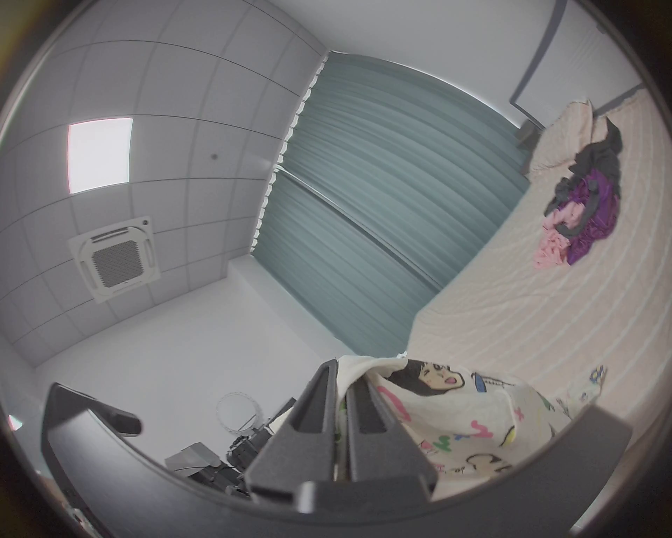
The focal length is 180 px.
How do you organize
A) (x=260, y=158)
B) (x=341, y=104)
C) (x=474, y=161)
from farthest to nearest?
(x=260, y=158) → (x=341, y=104) → (x=474, y=161)

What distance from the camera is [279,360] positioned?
91.81 inches

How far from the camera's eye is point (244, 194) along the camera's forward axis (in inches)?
87.09

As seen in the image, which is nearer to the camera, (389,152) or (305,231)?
(389,152)

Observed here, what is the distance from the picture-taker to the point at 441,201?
1496 mm

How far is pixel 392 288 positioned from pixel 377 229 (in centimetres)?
68.7

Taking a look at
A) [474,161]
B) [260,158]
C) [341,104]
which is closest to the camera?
[474,161]

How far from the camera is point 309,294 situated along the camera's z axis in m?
2.687

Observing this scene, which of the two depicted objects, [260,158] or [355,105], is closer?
[355,105]

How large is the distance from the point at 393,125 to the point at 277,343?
3076mm

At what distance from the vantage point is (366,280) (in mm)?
2144

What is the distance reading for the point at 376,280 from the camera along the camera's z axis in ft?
6.813

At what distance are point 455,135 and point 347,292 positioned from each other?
2.110 metres

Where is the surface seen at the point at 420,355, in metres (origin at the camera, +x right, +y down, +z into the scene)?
(0.516, 0.525, 0.974)

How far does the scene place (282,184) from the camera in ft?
7.669

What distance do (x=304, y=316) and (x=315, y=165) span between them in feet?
6.964

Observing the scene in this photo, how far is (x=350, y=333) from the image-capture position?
2.524 meters

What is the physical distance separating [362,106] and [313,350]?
3.036m

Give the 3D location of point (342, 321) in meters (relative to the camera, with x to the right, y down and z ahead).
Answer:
(0.100, 0.752, 2.530)

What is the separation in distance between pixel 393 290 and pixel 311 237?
1.231 metres

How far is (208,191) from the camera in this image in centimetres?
173.1

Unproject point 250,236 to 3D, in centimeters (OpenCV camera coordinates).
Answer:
(-144.9, -54.7, 287.5)
